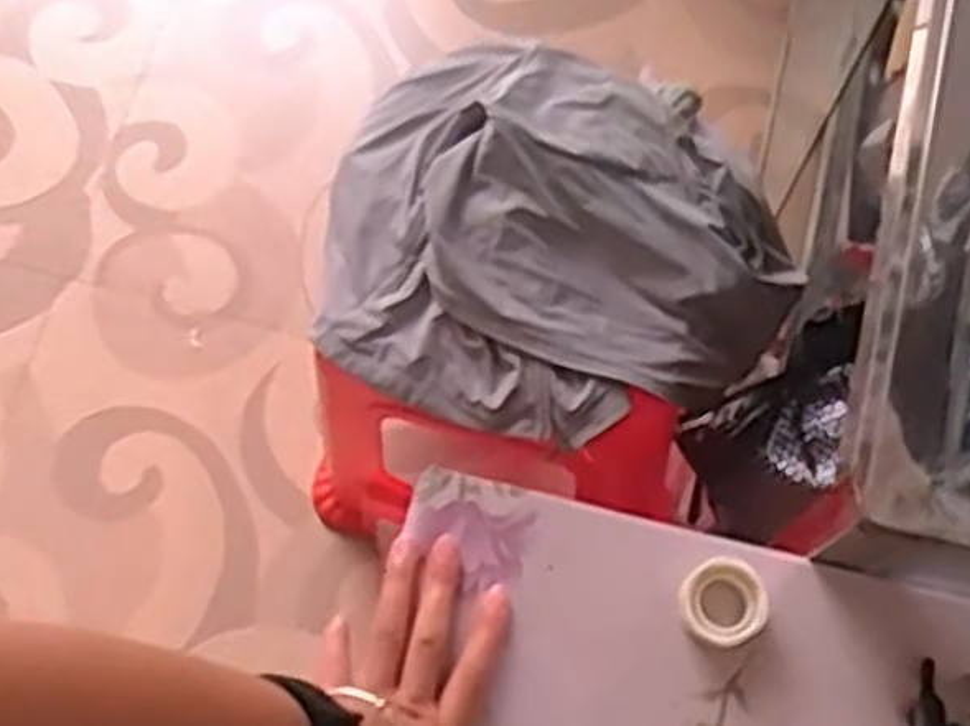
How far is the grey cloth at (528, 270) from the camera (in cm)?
96.4
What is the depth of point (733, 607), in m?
0.611
